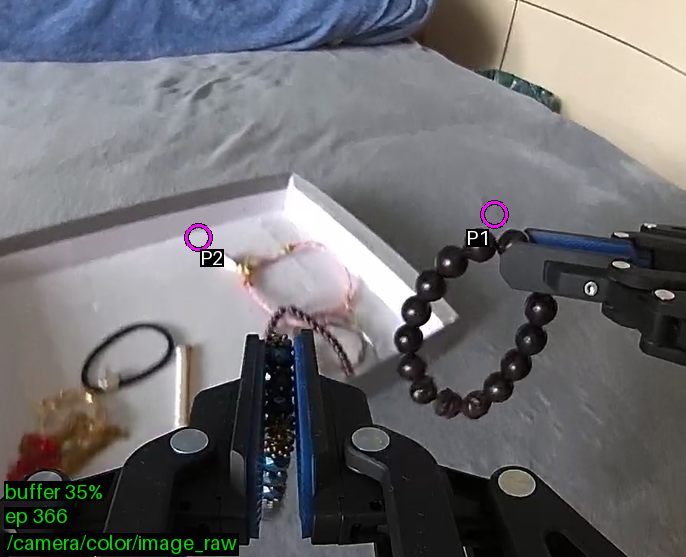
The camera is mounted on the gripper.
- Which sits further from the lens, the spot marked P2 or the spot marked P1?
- The spot marked P1.
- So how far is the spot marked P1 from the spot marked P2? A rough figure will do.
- 30 cm.
